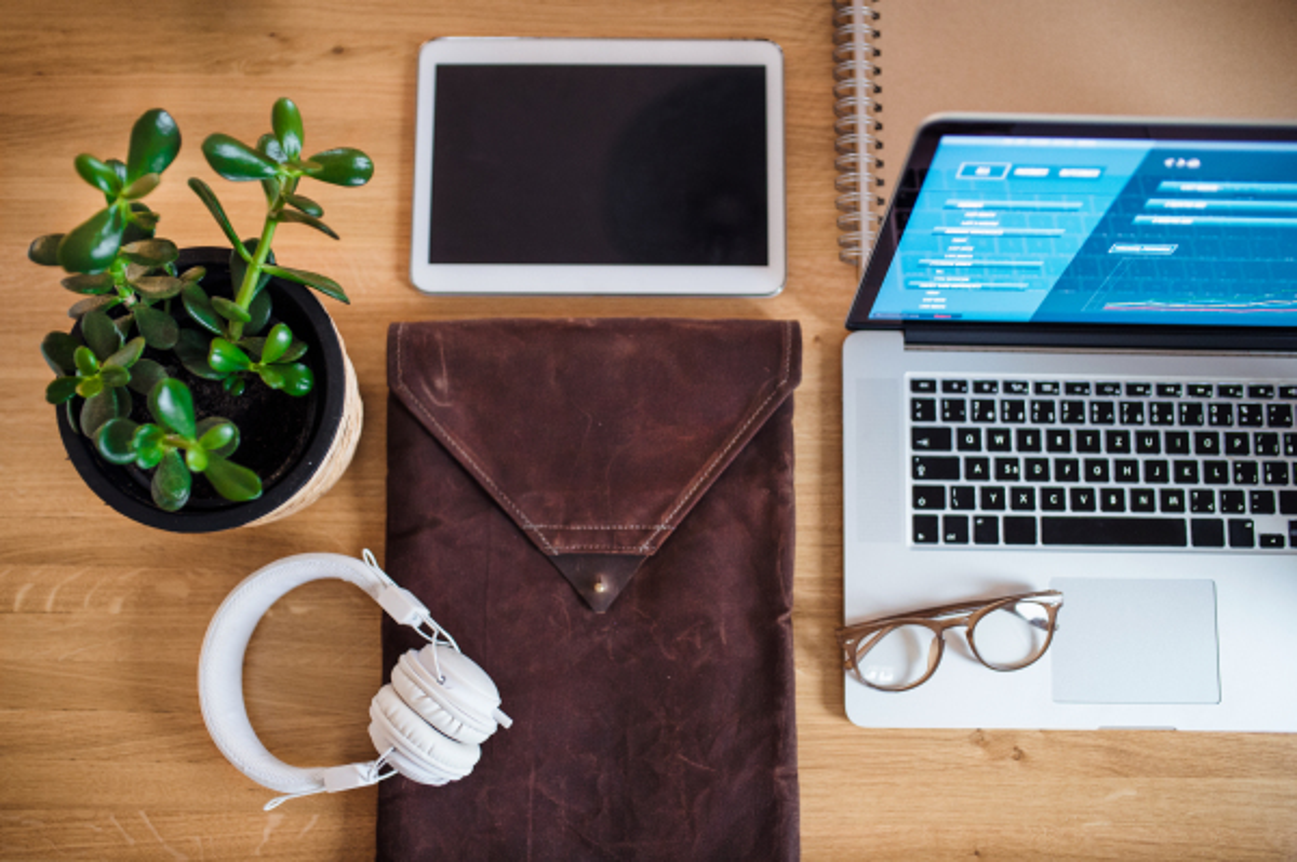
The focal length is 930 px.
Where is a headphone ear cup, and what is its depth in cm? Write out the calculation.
Location: (418, 742)
Edges: (370, 707), (463, 776)
Size in the image = sqrt((463 - 370)^2 + (776 - 707)^2) = 116 px
Actual size ≈ 6.4 cm
Depth = focal length * actual size / size in the image = 930 * 6.4 / 116 = 51.3 cm
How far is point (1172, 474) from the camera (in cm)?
60.7
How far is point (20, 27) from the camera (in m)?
0.67
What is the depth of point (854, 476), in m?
0.61
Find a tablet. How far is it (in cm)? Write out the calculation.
Location: (597, 169)
Edges: (416, 165), (783, 169)
Size in the image = sqrt((783 - 416)^2 + (169 - 165)^2) = 367 px
Actual size ≈ 25.4 cm
Depth = focal length * actual size / size in the image = 930 * 25.4 / 367 = 64.4 cm
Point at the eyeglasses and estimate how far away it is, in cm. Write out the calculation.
Location: (926, 638)
Edges: (844, 660), (1055, 618)
Size in the image = sqrt((1055 - 844)^2 + (660 - 618)^2) = 215 px
Actual size ≈ 13.7 cm
Depth = focal length * actual size / size in the image = 930 * 13.7 / 215 = 59.3 cm
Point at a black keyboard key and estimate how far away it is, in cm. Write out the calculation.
Location: (1114, 532)
Edges: (1040, 530), (1185, 536)
Size in the image = sqrt((1185 - 1040)^2 + (536 - 530)^2) = 145 px
Actual size ≈ 9.4 cm
Depth = focal length * actual size / size in the image = 930 * 9.4 / 145 = 60.3 cm
